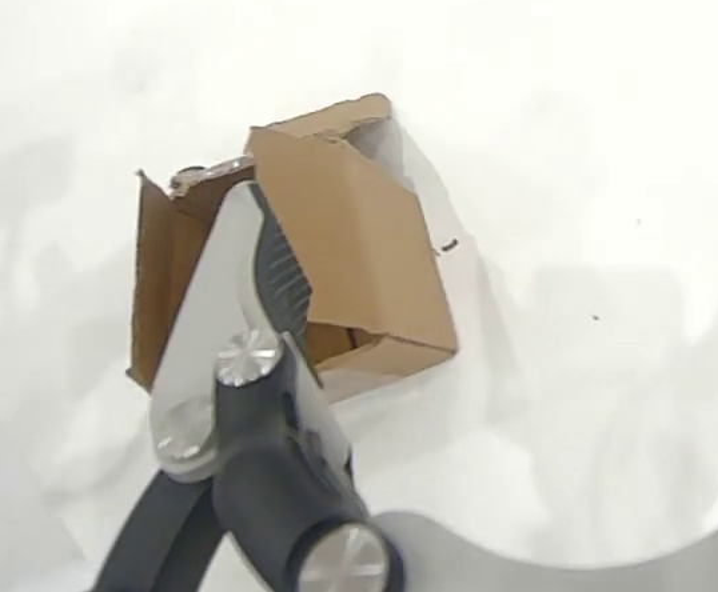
**Report the depth value at pixel column 246, row 588.**
0.319 metres

**Under 0.6 metres from the camera, pixel column 499, row 160? (yes/no)**
Yes

**How far from pixel column 3, row 383 is pixel column 499, row 160?**
0.275 metres

**Distance of pixel column 590, row 447 from the lens?**
0.269 metres

**What is the distance between the camera and pixel column 638, row 311?**
0.268 metres

**Distance between pixel column 246, row 588 and pixel column 638, row 311 please**
0.204 metres

**how far is pixel column 590, row 447 from pixel column 34, row 168 in real life**
0.338 metres

